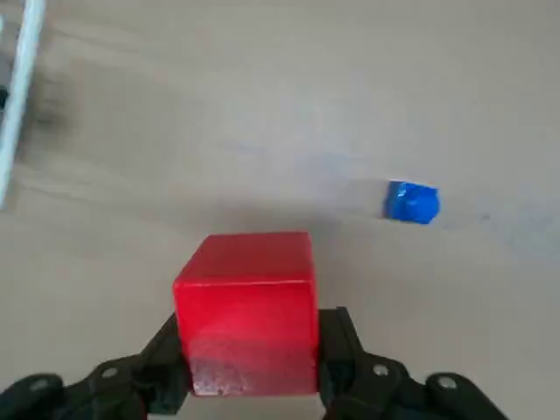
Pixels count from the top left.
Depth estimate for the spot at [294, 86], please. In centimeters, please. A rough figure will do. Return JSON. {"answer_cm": 31}
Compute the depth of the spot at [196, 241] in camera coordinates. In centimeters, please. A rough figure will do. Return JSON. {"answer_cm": 33}
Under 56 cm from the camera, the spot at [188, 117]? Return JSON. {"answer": true}
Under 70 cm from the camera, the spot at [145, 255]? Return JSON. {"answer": true}
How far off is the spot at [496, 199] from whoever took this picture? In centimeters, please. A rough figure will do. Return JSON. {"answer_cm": 31}
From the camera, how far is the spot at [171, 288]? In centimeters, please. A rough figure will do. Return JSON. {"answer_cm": 33}
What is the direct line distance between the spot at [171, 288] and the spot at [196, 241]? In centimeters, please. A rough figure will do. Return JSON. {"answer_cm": 5}
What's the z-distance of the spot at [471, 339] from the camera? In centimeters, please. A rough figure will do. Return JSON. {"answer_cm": 33}
